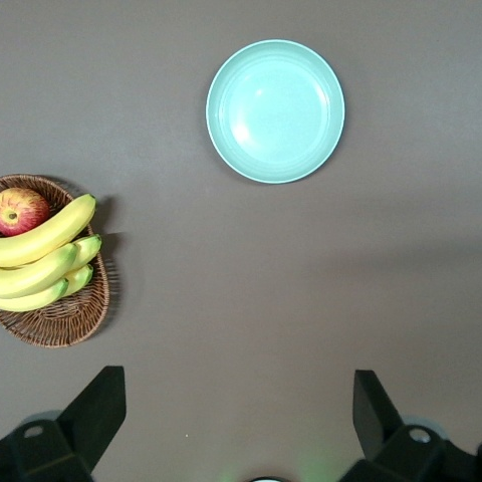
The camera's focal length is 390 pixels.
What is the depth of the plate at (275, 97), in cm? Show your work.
Physical size ≈ 19.9 cm
Edge pixels: (275, 39), (275, 183)
Size in pixels = 183 - 39 = 144 px
Depth = focal length · physical size / size in pixels = 390 · 19.9 / 144 = 53.9 cm
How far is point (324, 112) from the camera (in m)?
0.570
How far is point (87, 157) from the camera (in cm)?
59.7
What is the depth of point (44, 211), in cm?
56.3
